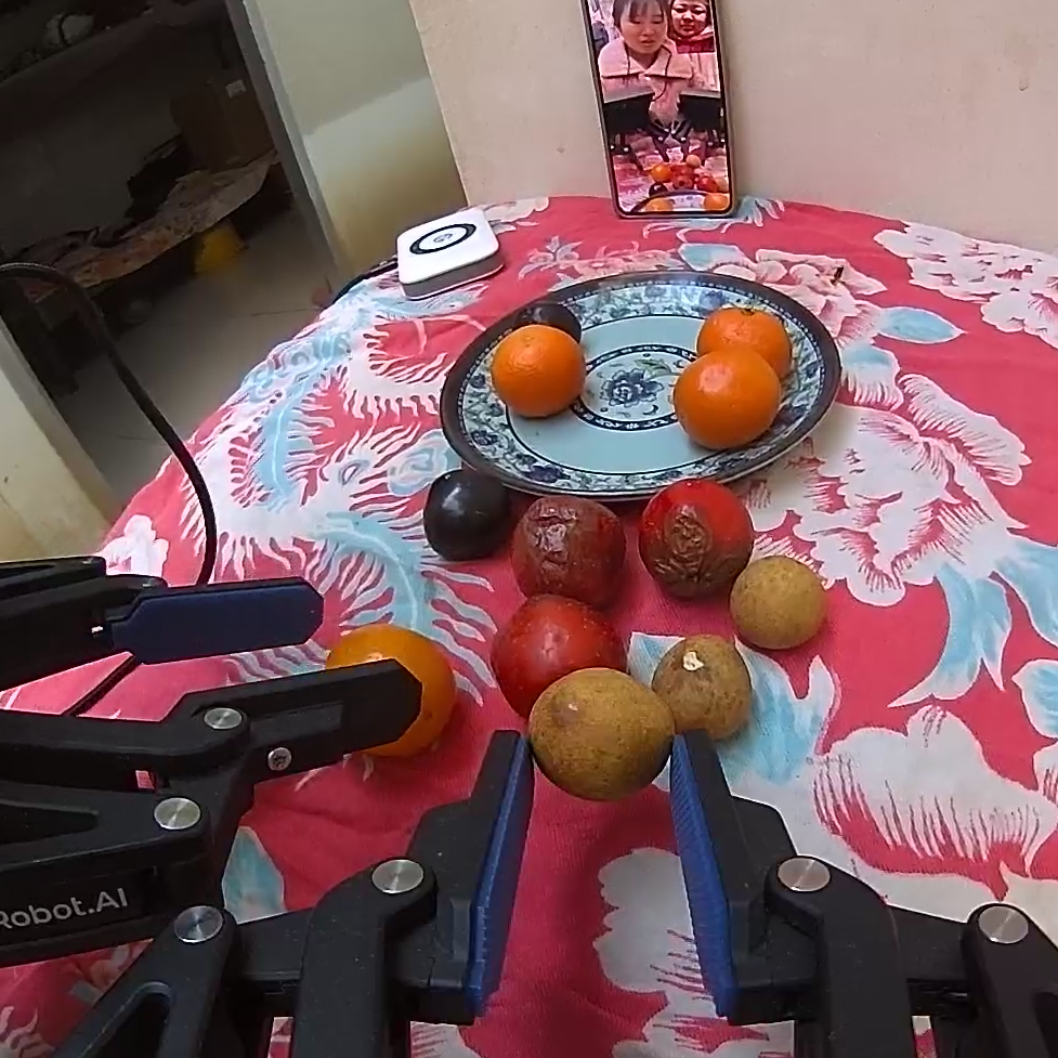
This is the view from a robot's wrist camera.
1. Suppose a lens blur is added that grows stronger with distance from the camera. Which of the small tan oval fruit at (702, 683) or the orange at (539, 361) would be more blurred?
the orange
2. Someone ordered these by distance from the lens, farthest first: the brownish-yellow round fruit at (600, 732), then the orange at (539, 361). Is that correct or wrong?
wrong
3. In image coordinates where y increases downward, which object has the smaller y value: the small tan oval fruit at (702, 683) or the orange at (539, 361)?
the orange
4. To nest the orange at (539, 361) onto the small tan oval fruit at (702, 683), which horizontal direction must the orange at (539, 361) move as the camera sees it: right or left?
right
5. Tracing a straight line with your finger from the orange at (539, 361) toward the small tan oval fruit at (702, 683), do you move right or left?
right
